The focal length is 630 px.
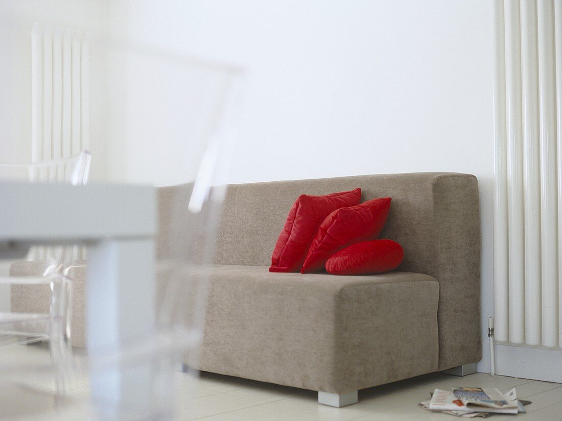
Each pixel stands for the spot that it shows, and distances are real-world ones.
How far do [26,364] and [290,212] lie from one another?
2014mm

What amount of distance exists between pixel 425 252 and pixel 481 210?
0.43m

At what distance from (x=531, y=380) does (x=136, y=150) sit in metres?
2.50

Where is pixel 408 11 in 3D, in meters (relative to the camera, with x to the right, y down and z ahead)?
(0.68, -1.06, 3.34)

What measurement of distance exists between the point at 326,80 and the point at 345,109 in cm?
24

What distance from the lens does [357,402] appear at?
7.72 ft

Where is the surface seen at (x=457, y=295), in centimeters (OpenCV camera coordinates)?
(79, 38, 281)

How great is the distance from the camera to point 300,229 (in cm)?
279

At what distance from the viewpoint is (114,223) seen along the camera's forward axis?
0.78 metres

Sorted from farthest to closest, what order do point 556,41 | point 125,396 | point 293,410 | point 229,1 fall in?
point 229,1, point 556,41, point 293,410, point 125,396

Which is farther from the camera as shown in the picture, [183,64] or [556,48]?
[556,48]

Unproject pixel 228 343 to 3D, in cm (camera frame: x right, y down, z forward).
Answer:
(-22, 56, 262)

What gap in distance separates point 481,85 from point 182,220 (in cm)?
252

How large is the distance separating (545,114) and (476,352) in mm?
1130

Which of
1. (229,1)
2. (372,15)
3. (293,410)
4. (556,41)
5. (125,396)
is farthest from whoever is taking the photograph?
(229,1)

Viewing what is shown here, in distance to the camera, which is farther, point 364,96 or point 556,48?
point 364,96

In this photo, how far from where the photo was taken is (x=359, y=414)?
7.16 ft

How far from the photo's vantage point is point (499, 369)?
2.92 meters

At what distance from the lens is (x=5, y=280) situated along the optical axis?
1.07m

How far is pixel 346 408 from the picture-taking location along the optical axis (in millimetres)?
2268

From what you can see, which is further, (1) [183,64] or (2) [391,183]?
(2) [391,183]

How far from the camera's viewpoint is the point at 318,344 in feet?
7.53

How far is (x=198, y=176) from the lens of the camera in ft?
2.86
